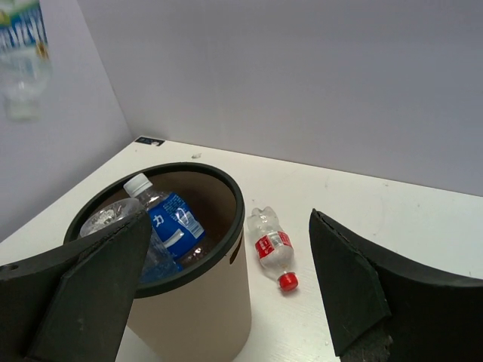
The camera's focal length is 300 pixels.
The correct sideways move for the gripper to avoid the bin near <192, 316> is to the right.
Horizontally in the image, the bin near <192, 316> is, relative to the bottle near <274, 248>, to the left.
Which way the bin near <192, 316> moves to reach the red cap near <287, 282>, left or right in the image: right.
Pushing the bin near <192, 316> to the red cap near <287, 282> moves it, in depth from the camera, farther
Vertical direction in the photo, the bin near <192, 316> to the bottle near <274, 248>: up.
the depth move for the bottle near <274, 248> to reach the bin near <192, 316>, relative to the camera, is closer
